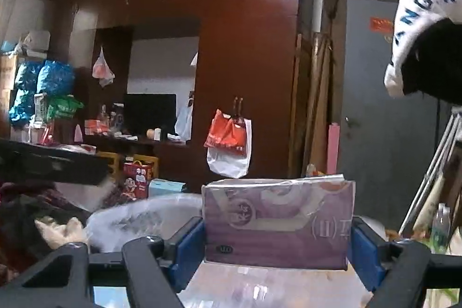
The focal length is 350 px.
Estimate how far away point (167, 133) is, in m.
2.898
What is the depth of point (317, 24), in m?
2.842
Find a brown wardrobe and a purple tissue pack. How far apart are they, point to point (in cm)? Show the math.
Brown wardrobe: at (252, 40), depth ≈ 246.4 cm
Purple tissue pack: at (277, 223), depth ≈ 12.5 cm
Offset across the image ≈ 78.5 cm
Depth offset = 246.4 − 12.5 = 233.9 cm
Total distance = √(offset across the image² + depth offset²) = √(78.5² + 233.9²) = 246.7 cm
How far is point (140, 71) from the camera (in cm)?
324.1
